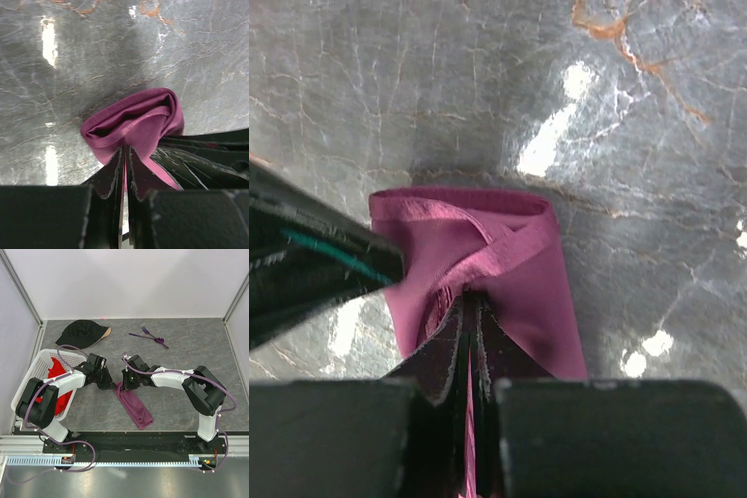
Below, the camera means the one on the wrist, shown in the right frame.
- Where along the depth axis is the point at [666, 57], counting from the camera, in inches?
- 4.5 in.
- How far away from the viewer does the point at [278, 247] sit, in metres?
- 0.108 m.
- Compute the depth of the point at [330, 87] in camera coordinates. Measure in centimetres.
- 16.8 cm.
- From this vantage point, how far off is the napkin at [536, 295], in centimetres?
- 13.5 cm.
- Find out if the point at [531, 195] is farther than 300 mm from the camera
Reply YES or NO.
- NO.
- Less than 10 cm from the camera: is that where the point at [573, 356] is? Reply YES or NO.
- NO.
